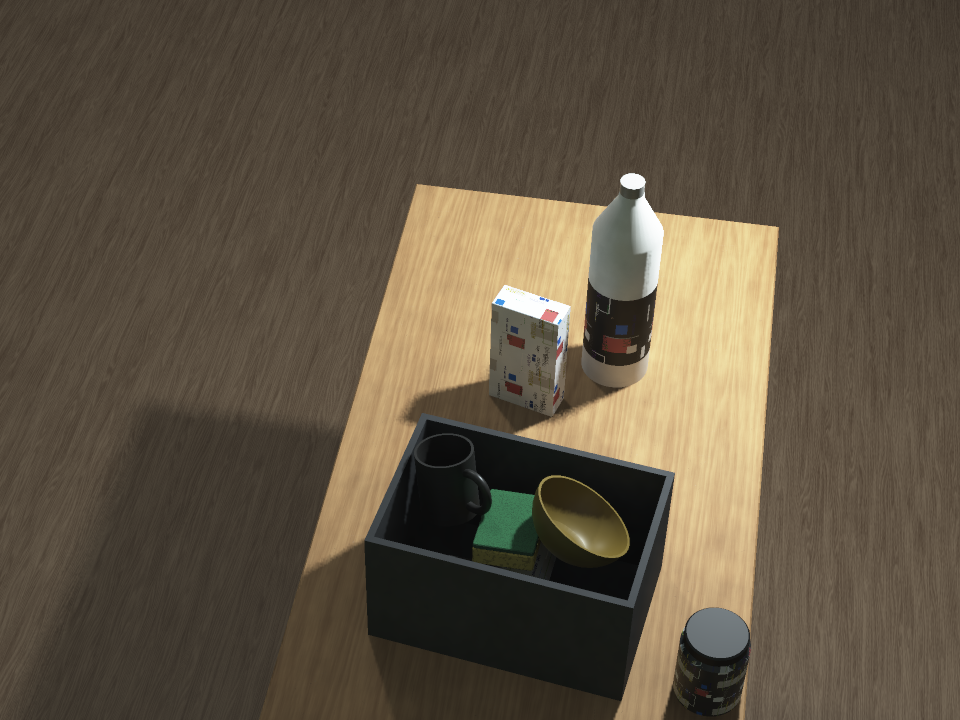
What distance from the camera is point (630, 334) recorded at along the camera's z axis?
7.616 feet

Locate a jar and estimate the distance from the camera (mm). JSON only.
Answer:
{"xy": [712, 662], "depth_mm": 1957}

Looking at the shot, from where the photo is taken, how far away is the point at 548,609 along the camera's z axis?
6.448 feet

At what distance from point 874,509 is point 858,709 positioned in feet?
1.426

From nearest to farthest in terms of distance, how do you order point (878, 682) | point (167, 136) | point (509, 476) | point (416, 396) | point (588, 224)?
point (509, 476), point (416, 396), point (588, 224), point (878, 682), point (167, 136)

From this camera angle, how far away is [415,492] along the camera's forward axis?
213.7 cm

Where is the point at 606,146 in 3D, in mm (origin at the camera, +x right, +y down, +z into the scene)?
(276, -465, 3979)

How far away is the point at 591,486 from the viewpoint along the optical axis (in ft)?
6.898

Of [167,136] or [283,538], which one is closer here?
[283,538]

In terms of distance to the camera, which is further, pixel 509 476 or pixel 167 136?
pixel 167 136

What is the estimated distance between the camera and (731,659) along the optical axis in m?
1.955

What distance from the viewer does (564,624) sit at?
1975 millimetres

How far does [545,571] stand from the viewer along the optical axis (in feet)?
6.741

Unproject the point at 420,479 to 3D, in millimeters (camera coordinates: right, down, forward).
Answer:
(-67, 134, 2049)

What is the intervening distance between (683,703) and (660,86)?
2343 millimetres

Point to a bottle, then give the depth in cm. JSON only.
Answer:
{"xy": [622, 288], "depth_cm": 226.4}

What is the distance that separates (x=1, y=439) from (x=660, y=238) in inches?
62.06

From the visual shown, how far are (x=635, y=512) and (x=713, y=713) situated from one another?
9.70 inches

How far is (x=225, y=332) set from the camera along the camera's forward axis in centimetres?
354.5
